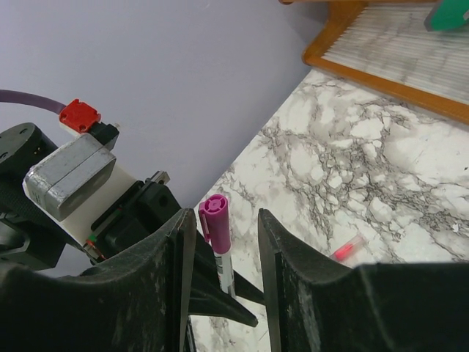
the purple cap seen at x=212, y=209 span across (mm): 13
